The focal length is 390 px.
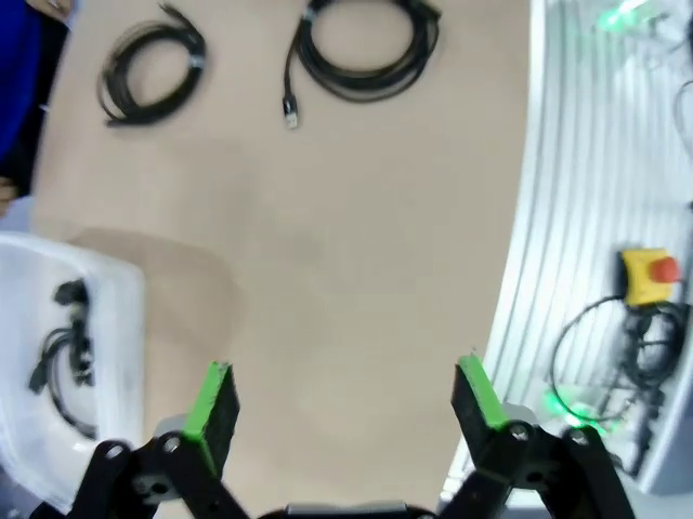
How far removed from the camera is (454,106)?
14.51 inches

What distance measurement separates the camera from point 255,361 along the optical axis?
0.41 meters

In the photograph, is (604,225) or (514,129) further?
(604,225)

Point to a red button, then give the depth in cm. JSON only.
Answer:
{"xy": [668, 269], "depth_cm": 40.6}

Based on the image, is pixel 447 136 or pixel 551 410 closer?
pixel 447 136

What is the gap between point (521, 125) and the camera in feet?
1.20

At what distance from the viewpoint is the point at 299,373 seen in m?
0.41

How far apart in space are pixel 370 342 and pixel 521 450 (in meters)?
0.32

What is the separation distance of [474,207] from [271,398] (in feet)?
0.98

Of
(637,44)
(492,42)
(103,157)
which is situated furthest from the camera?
(637,44)

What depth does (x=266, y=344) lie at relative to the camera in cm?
40.6

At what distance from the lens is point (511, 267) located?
1.719ft

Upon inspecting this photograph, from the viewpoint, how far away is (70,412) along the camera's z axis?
1.392ft

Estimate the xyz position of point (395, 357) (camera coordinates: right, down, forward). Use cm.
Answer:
(5.2, 9.4, 39.9)

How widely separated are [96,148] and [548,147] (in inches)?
23.95

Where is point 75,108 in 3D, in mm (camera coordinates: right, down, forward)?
(-350, -205, 394)

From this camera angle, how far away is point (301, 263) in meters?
0.40

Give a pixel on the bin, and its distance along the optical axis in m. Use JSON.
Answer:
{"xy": [109, 314], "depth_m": 0.306}

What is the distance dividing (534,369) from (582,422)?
0.398 feet
